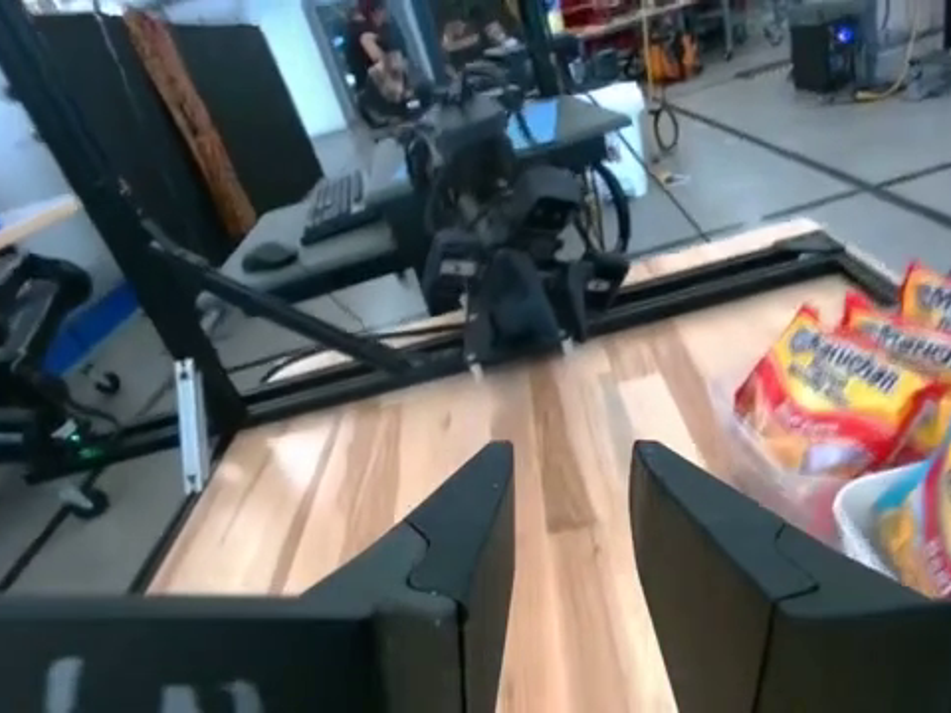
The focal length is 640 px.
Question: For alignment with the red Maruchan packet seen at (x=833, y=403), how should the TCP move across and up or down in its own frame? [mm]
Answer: Move 192mm right and 113mm down.

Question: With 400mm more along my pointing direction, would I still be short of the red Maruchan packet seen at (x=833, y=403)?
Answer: No

